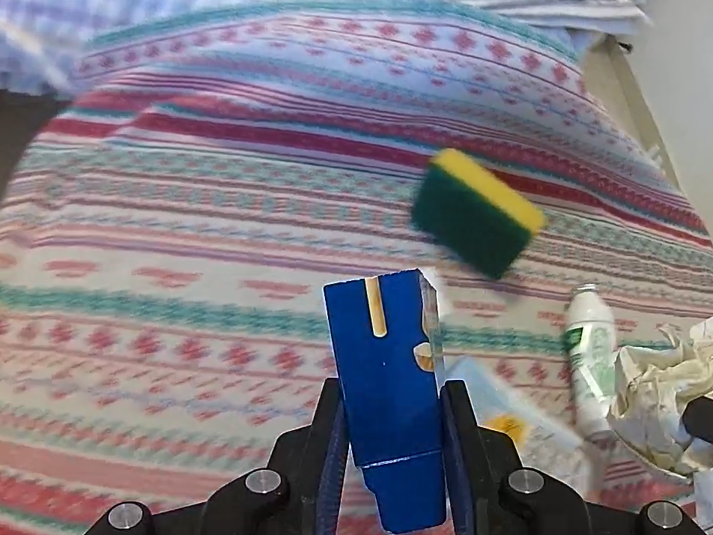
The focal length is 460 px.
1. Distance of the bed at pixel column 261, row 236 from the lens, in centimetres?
30.1 cm
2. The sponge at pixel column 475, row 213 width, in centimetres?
8.5 cm
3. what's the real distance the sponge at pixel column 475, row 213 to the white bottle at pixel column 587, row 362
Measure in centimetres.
13.0 cm
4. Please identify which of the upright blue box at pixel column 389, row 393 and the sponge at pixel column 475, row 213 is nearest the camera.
The upright blue box
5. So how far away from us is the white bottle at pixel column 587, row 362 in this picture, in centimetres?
29.8 cm
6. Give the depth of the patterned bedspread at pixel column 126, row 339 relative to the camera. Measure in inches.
9.1 in
